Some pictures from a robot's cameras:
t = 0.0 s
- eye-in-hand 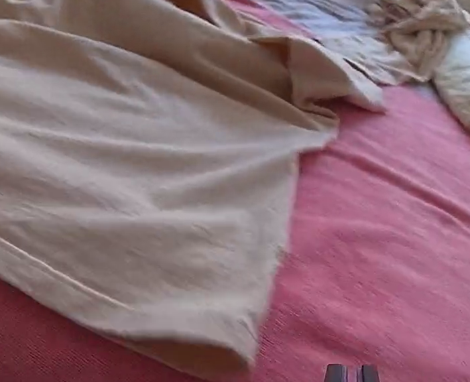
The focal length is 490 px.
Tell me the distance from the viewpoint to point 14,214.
Approximately 207 millimeters.

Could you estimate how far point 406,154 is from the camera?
431 millimeters or so.

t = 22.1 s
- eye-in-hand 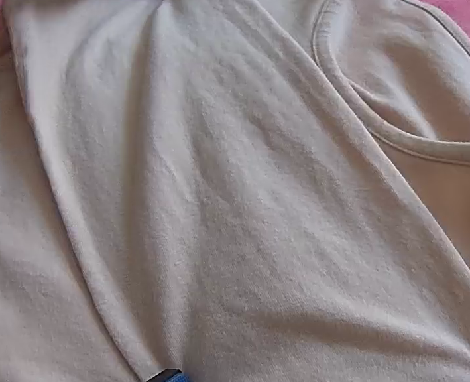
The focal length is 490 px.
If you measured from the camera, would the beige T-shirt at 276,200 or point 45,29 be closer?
The beige T-shirt at 276,200, it seems.

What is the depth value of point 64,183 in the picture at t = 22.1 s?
Estimated at 183 millimeters.

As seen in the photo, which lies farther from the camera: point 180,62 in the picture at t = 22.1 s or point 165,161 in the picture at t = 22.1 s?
That would be point 180,62 in the picture at t = 22.1 s.

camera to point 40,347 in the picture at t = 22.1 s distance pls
About 151 millimeters from the camera.

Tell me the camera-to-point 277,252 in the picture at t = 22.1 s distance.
I'd estimate 150 millimeters.

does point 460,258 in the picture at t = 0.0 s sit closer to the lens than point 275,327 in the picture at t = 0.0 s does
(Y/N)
N

